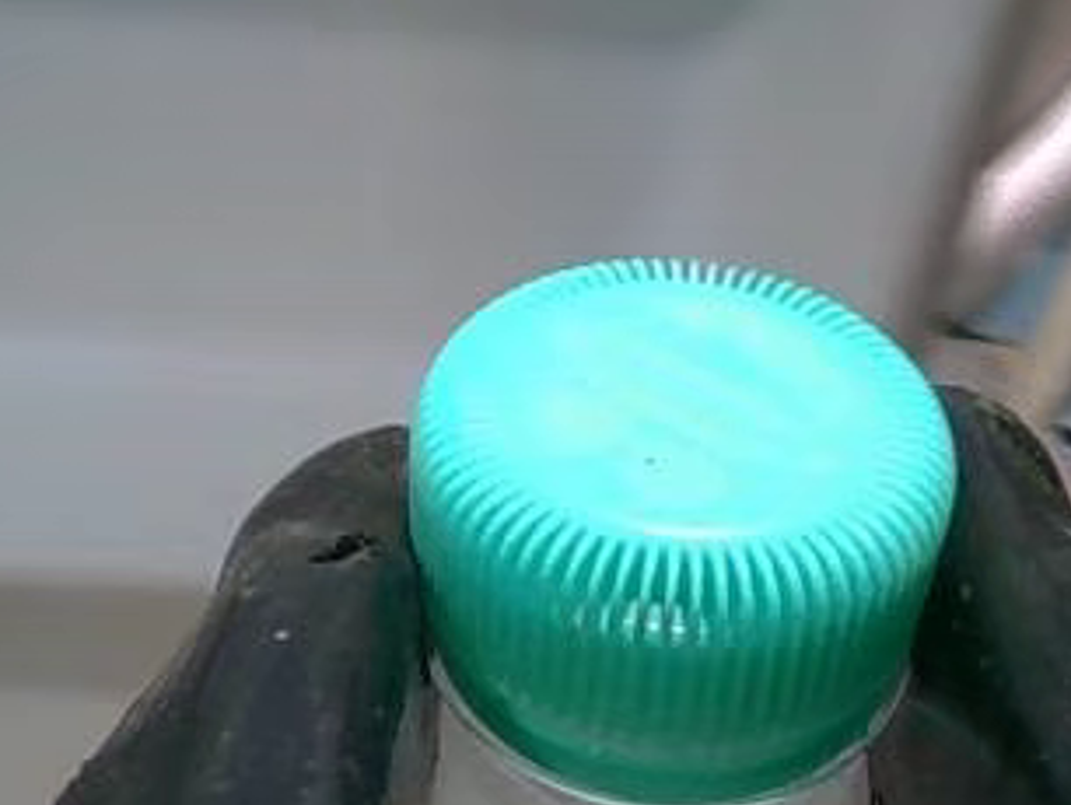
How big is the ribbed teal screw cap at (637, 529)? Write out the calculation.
Actual size ≈ 2.8 cm
Endpoints: (412, 504), (933, 562)
Size in pixels = √((933 − 412)² + (562 − 504)²) = 524 px
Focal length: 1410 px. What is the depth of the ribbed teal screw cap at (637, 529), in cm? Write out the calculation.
Depth = focal length × actual size ÷ size in pixels = 1410 × 2.8 ÷ 524 = 7.5 cm
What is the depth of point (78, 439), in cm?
30.8
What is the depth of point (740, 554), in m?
0.071
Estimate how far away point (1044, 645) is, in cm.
6.7
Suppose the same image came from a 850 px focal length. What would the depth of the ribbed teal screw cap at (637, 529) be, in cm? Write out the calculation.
Depth = focal length × actual size ÷ size in pixels = 850 × 2.8 ÷ 524 = 4.5 cm
